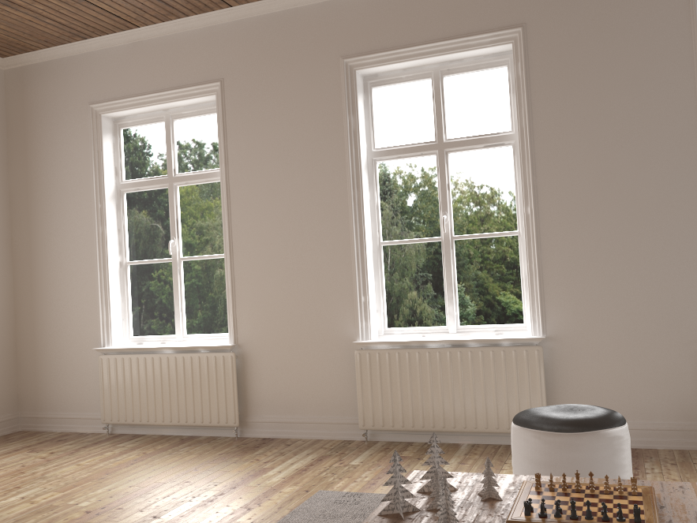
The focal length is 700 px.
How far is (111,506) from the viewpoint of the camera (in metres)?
3.56

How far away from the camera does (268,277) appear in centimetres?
499

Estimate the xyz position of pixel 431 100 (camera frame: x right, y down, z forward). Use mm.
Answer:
(567, -1102, 4787)

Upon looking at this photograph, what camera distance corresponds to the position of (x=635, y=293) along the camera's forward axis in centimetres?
412

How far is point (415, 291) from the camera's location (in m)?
4.82

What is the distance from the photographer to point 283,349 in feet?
16.2

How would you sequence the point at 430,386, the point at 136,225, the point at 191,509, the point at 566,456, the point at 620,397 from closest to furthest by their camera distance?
the point at 566,456 → the point at 191,509 → the point at 620,397 → the point at 430,386 → the point at 136,225

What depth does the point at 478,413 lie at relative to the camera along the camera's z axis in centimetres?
437

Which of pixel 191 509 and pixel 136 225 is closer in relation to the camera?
pixel 191 509

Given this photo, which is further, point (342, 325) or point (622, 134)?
point (342, 325)

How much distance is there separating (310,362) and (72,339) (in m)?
2.10

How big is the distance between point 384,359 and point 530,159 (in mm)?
1579

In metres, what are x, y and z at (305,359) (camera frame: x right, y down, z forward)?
(-0.30, 0.68, 4.89)

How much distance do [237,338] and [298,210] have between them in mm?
1040

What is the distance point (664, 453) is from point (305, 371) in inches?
90.6

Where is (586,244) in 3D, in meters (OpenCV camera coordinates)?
(1.43, -0.10, 4.22)

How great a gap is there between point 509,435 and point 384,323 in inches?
44.1

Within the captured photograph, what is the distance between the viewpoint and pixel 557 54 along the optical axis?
4288mm

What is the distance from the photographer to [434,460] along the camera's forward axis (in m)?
2.52

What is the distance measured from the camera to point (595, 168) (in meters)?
4.21

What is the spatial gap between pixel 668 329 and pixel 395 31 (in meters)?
2.54

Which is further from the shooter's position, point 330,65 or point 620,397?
point 330,65

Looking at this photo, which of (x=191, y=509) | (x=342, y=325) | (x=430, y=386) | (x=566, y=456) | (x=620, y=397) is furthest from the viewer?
(x=342, y=325)
